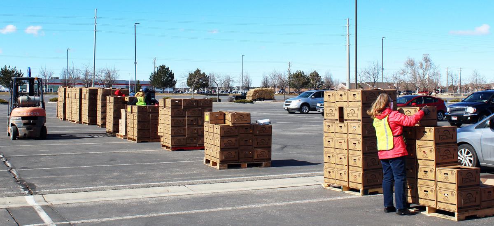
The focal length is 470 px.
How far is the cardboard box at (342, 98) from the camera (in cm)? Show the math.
Endpoints: (342, 90), (342, 106)
True size ≈ 30.5 cm
Apparent size = 106 - 90 = 16 px
Depth = focal length * true size / apparent size = 470 * 30.5 / 16 = 895.9 cm
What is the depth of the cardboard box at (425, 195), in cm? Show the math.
Endpoints: (426, 186), (426, 206)
True size ≈ 30.8 cm
Apparent size = 206 - 186 = 20 px
Depth = focal length * true size / apparent size = 470 * 30.8 / 20 = 723.8 cm
